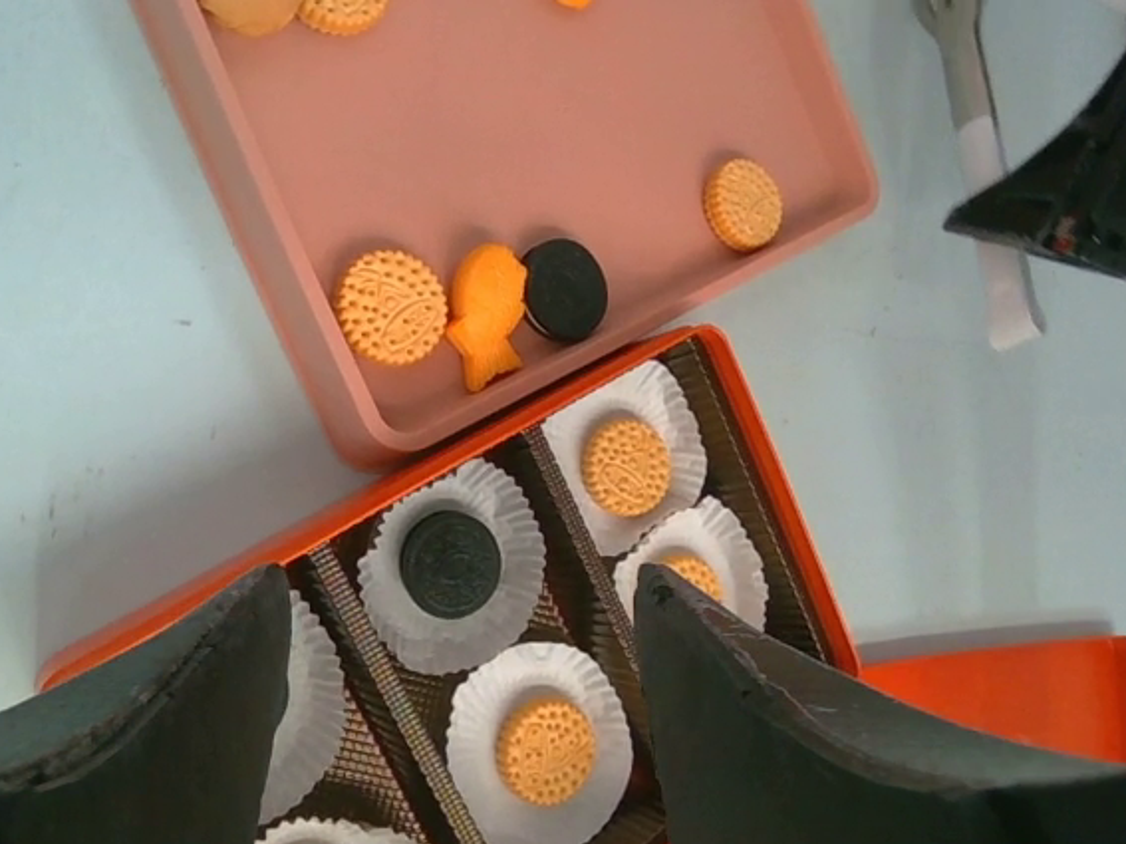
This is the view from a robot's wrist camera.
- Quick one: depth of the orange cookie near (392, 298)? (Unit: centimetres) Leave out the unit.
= 35.2
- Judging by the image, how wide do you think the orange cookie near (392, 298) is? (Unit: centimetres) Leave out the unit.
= 4.5
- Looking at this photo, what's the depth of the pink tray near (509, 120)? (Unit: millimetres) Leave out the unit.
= 399
